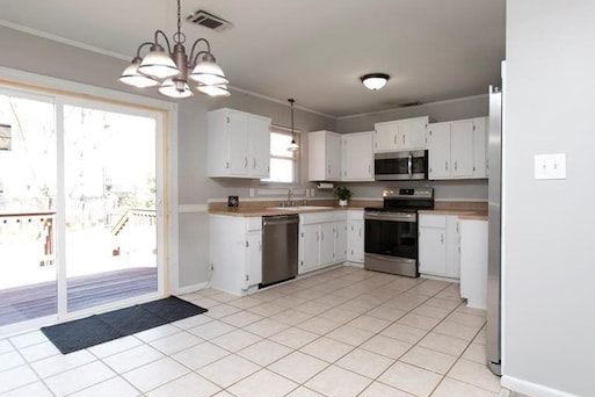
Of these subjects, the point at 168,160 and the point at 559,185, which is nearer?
the point at 559,185

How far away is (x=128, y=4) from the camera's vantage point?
8.52 feet

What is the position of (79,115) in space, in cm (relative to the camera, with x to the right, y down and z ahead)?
(-215, -83, 344)

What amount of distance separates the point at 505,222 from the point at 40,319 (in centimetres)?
391

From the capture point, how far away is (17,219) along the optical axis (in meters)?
3.80

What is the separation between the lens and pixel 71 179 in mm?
3394

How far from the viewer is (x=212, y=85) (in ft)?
6.74

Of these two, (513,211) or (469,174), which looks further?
(469,174)

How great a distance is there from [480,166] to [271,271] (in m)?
3.18

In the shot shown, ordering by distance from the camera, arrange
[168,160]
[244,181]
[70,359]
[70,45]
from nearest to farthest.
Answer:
[70,359] < [70,45] < [168,160] < [244,181]

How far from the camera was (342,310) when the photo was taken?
345 cm

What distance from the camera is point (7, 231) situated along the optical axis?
12.7ft

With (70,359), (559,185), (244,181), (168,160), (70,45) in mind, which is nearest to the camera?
(559,185)

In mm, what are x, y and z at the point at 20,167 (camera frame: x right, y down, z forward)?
(-2594, -292, 3298)

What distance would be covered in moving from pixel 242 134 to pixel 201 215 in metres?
1.16

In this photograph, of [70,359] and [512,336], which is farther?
[70,359]

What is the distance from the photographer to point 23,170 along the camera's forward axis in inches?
130

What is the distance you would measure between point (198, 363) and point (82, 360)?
0.86m

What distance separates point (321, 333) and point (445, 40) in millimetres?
2884

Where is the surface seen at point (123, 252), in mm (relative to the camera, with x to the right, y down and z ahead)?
(-2177, 676, 4366)

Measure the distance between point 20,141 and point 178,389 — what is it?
2764mm

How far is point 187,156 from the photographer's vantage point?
4159 mm

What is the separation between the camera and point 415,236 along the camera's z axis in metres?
4.64
